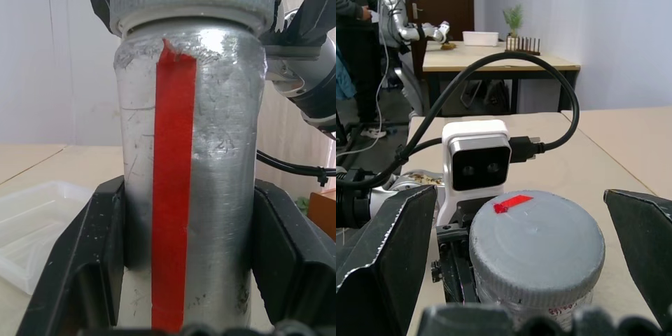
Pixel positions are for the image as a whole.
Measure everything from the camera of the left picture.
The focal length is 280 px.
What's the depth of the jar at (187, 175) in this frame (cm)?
Roughly 6.9 centimeters from the viewpoint.
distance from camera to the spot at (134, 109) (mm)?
About 73 millimeters from the camera.
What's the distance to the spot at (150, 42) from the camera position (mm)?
I'd say 67 millimeters.
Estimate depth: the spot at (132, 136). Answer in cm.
Approximately 7.5 centimeters.
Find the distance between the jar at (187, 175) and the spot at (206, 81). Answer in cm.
The distance is about 2.3 centimeters.
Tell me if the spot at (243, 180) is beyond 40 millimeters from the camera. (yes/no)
yes
